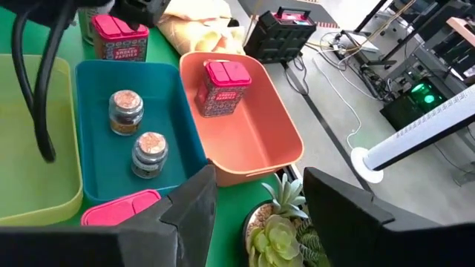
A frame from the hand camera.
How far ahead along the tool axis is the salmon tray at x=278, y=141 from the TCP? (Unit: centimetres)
26.1 centimetres
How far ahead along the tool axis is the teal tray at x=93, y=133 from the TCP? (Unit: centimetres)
19.8 centimetres
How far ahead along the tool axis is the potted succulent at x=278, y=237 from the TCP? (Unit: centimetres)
10.0 centimetres
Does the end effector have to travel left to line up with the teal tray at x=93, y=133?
Yes
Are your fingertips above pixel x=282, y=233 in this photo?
Yes
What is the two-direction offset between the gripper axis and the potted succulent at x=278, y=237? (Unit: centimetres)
Right by 2.7 centimetres, down by 13.1 centimetres
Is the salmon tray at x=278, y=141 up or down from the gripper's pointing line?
Down
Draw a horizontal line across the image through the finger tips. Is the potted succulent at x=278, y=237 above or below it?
Below
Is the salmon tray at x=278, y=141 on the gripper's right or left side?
Right
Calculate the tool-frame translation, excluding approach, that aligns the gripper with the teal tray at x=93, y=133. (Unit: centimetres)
Left by 20.6 centimetres, down by 5.3 centimetres
